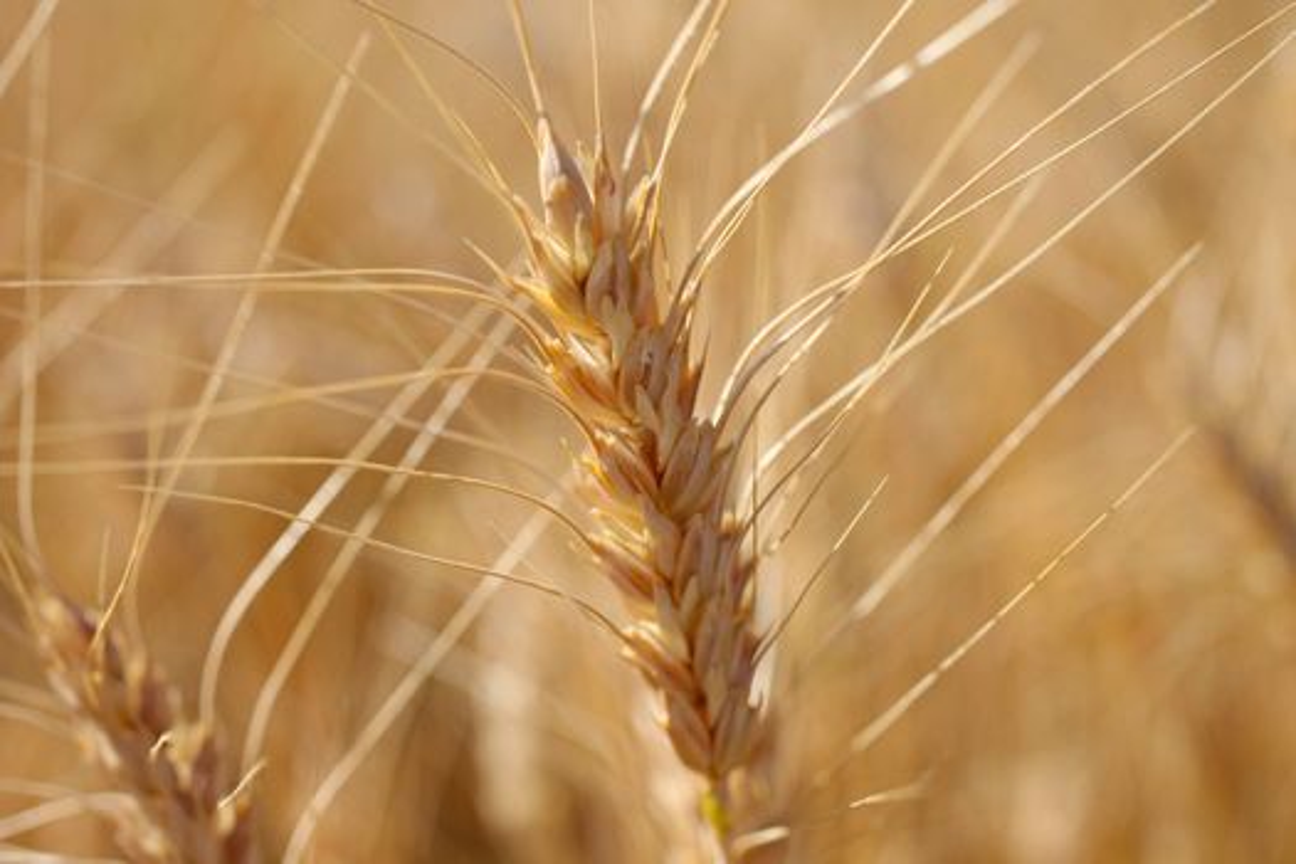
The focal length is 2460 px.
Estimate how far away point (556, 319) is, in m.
0.278
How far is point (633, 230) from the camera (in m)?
0.278
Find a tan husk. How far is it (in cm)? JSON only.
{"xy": [650, 457], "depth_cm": 28.6}
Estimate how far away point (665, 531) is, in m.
0.289
